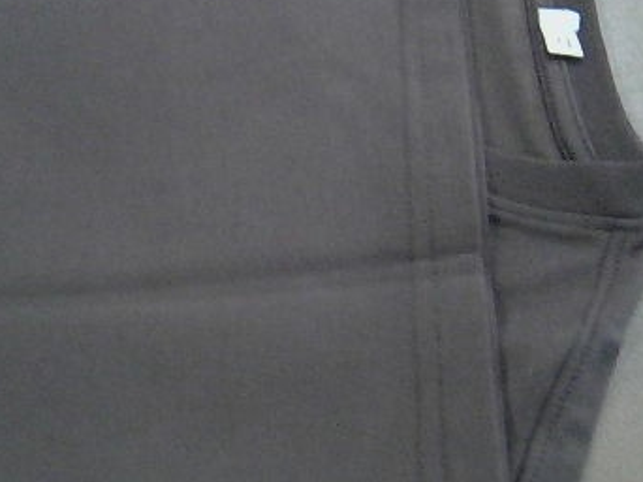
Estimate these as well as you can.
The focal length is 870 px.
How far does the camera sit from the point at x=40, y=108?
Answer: About 28.3 cm.
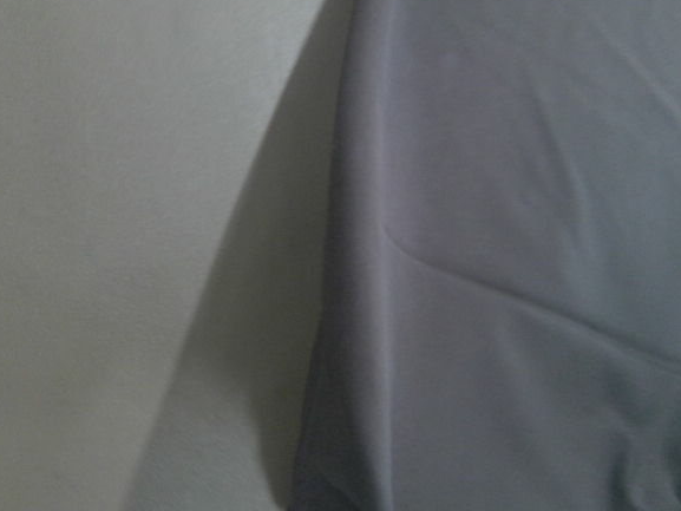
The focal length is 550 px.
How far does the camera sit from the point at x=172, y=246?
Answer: About 19.0 cm.
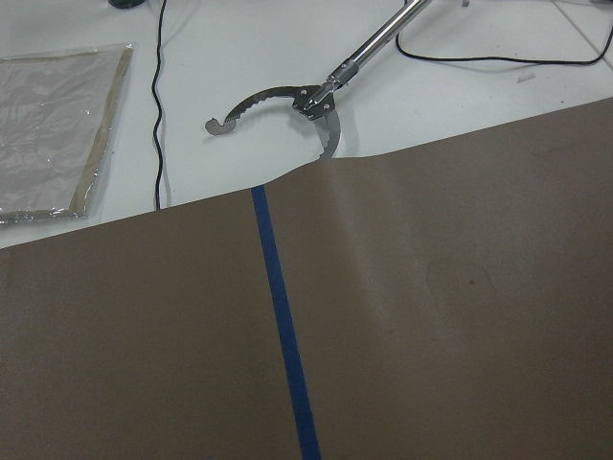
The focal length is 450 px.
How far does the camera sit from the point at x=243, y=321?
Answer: About 29.0 cm.
